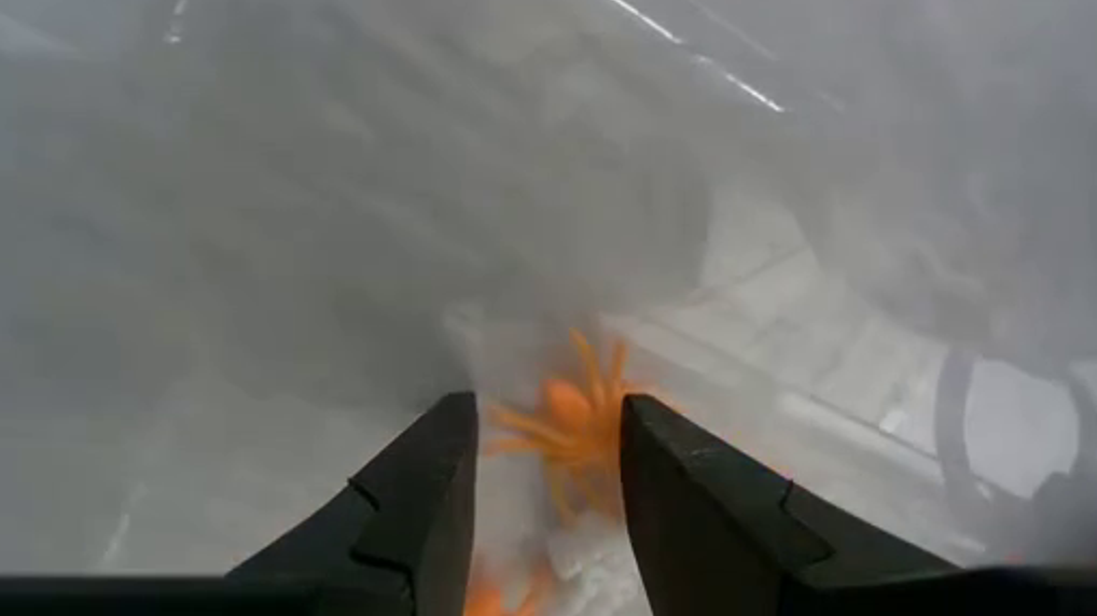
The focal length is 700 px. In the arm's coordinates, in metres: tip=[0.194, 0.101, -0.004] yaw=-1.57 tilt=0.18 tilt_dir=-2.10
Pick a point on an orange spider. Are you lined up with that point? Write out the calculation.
Orange spider: pixel (570, 434)
Going straight down, the gripper lands at: (562, 428)
Gap right in the image ~ 0.001 m
Gap up in the image ~ -0.001 m
Image right, in the arm's axes = (cos(yaw), sin(yaw)) = (cos(-1.57), sin(-1.57)) = (0.001, -1.000)
Image up, in the arm's axes = (-sin(yaw), cos(yaw)) = (1.000, 0.001)
Move = gap right * image right + gap up * image up = 0.001 * (0.001, -1.000) + (-0.001) * (1.000, 0.001) = (-0.001, -0.001) m
New position = tip + move = (0.194, 0.101) + (-0.001, -0.001) = (0.193, 0.100) m
Length of the move = sqrt((-0.001)**2 + (-0.001)**2) = 0.001 m
Lined up (within 0.02 m)? 0.001 < 0.02, so yes
